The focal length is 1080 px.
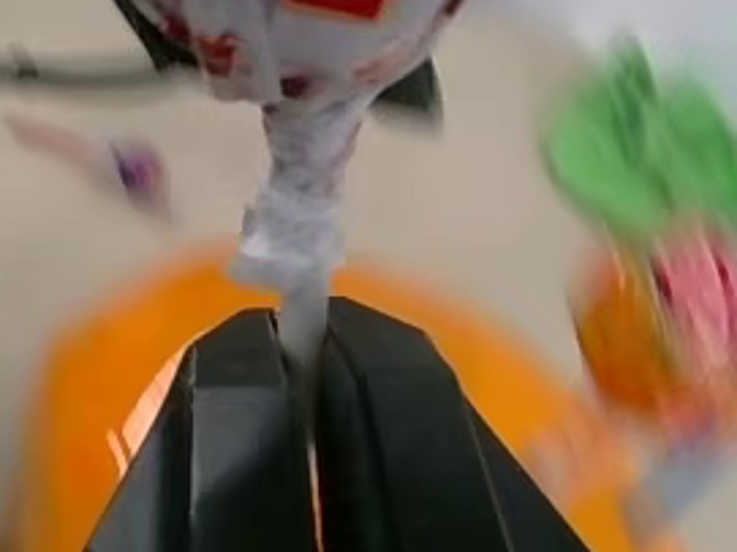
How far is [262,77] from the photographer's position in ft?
0.30

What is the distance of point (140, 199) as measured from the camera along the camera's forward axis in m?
0.55

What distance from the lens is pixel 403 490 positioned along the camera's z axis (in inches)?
2.70

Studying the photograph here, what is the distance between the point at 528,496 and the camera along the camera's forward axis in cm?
7.2

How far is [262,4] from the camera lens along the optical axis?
0.09 m

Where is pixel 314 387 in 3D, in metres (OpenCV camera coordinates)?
(-0.005, 0.009, 0.090)

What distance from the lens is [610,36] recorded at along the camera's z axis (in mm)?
871

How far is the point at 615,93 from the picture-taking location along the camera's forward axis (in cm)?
85.2

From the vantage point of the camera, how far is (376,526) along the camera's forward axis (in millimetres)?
67

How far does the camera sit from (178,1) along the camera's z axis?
0.09 meters
